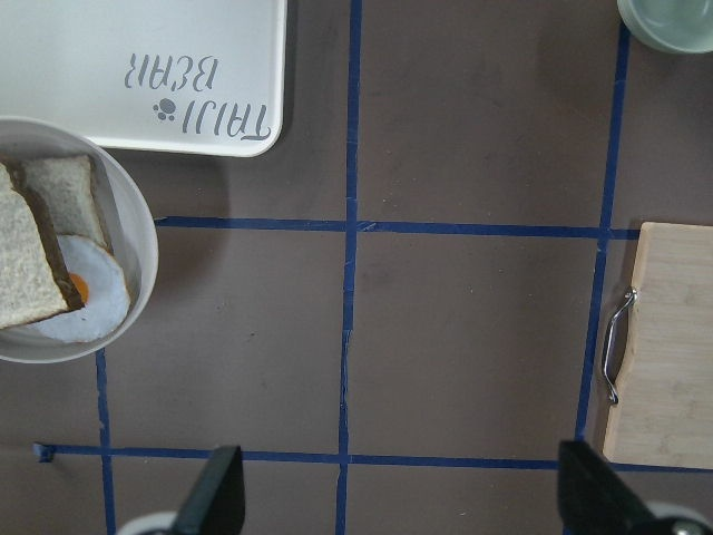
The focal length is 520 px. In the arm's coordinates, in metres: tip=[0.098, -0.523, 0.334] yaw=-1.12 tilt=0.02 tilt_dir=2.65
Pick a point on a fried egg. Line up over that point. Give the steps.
Fried egg: pixel (95, 272)
Going straight down, the gripper lands at: (376, 284)
Offset right in the image ~ -0.236 m
Offset up in the image ~ 0.026 m
Image right, in the arm's axes = (cos(yaw), sin(yaw)) = (cos(-1.12), sin(-1.12)) = (0.436, -0.900)
Image up, in the arm's axes = (-sin(yaw), cos(yaw)) = (0.900, 0.436)
Move = offset right * image right + offset up * image up = -0.236 * (0.436, -0.900) + 0.026 * (0.900, 0.436) = (-0.079, 0.224) m
Goal = tip + move = (0.098, -0.523) + (-0.079, 0.224) = (0.019, -0.299) m
Distance to move = sqrt((-0.079)**2 + 0.224**2) = 0.238 m
Lined up before the move (within 0.02 m)? 0.238 >= 0.02, so no
